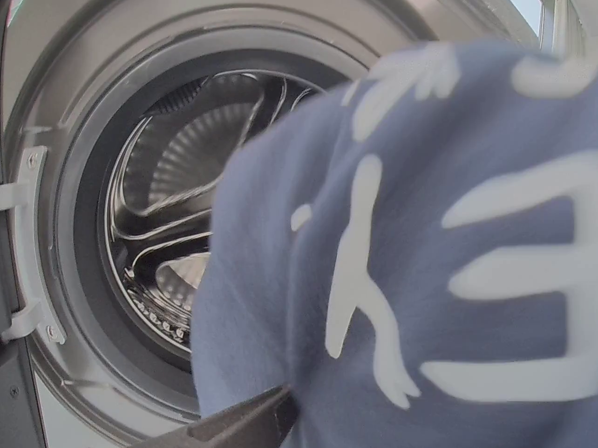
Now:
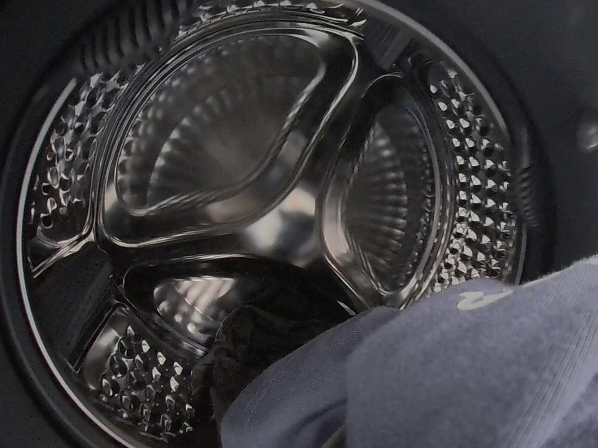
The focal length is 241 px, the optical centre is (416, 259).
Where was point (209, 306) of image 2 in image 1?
[199, 278]
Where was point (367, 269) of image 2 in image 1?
hidden
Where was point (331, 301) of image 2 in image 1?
hidden
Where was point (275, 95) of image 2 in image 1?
[232, 117]
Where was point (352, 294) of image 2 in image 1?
hidden
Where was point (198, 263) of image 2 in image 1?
[190, 242]
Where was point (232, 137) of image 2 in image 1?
[206, 150]
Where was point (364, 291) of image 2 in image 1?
hidden
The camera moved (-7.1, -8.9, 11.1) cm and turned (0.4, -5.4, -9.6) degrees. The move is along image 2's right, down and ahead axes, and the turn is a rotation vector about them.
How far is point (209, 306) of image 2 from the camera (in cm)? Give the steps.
Same point in image 1: (199, 278)
Lens distortion: too large to triangulate
Depth ~ 25.9 cm
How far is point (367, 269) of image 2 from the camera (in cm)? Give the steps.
Same point in image 1: hidden, so can't triangulate
Depth ~ 36.4 cm
